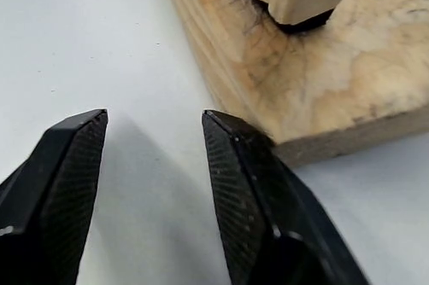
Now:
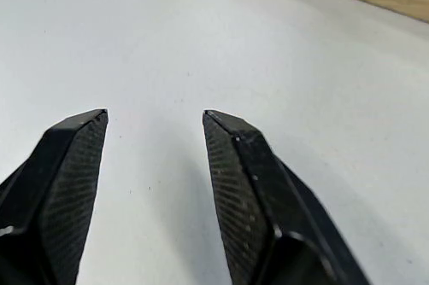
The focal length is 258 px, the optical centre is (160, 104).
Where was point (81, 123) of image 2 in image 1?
on the gripper
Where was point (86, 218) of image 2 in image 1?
on the gripper
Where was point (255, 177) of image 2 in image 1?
on the gripper
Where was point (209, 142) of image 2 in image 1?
on the gripper
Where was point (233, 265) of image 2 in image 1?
on the gripper
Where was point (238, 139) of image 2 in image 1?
on the gripper
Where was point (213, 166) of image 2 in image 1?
on the gripper
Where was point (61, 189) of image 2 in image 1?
on the gripper
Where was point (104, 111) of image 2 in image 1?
on the gripper
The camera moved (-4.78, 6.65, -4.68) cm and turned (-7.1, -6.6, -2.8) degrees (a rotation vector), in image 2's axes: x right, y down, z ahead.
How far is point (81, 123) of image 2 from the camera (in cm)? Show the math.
Same point in image 1: it moves with the camera, so can't triangulate
Estimated depth ≈ 7.7 cm
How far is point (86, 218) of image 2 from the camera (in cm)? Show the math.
Same point in image 1: it moves with the camera, so can't triangulate
Estimated depth ≈ 7.8 cm
